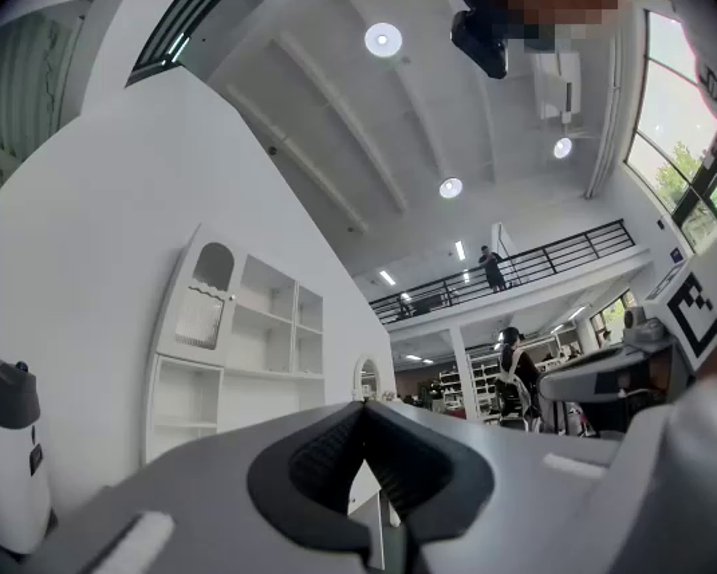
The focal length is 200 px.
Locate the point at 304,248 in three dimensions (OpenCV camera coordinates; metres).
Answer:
(-0.534, -0.385, 1.985)

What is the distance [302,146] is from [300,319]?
4479 millimetres

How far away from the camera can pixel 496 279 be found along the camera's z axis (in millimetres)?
4096

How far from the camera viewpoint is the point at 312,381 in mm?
1311

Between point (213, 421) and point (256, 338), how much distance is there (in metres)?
0.591

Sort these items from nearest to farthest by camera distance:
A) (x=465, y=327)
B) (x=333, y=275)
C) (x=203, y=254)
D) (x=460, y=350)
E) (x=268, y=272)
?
(x=203, y=254)
(x=268, y=272)
(x=333, y=275)
(x=460, y=350)
(x=465, y=327)

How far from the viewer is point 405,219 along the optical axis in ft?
19.127

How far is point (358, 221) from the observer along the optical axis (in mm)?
5894

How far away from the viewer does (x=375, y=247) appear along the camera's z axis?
6034 millimetres

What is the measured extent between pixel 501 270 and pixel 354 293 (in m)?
3.712

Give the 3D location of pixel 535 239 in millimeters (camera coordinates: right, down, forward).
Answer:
(4452, -1288, 4122)

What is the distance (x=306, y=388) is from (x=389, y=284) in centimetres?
511.0

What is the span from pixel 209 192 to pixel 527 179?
23.042ft

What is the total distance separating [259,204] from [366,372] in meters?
2.038

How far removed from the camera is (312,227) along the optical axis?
2.256 meters

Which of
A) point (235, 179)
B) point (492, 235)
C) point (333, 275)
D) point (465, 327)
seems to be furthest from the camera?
point (492, 235)

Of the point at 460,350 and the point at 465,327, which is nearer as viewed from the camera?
the point at 460,350

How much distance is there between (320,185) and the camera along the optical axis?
498.6 cm

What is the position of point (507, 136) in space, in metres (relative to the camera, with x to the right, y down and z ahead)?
(3.461, -3.645, 3.564)

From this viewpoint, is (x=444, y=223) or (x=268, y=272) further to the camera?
(x=444, y=223)

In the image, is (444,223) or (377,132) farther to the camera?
(444,223)

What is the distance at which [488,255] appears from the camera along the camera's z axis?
4418 millimetres

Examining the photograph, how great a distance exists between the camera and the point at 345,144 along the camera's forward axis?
425.7cm
